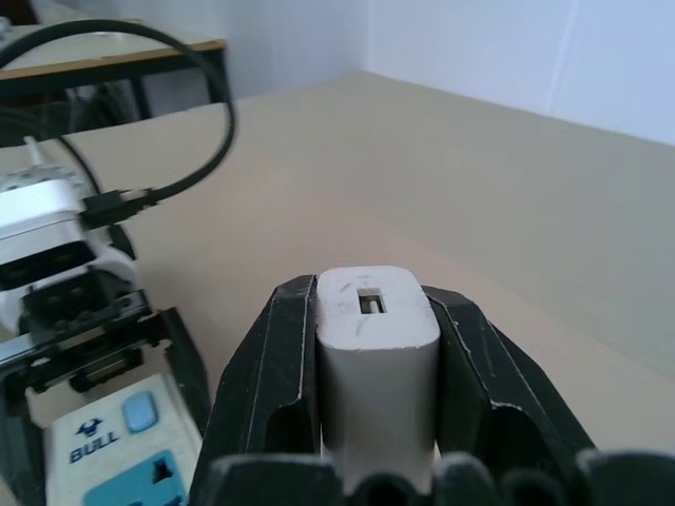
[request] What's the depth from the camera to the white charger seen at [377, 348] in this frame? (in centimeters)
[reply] 6.9 cm from the camera.
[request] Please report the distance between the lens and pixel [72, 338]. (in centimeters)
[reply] Its depth is about 19.4 cm.
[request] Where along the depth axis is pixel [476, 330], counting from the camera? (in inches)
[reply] Maybe 2.8 in.
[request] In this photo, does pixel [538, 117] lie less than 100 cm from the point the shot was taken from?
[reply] Yes
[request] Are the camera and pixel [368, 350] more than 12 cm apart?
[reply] No
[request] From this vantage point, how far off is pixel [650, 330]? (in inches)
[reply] Its depth is about 10.5 in.
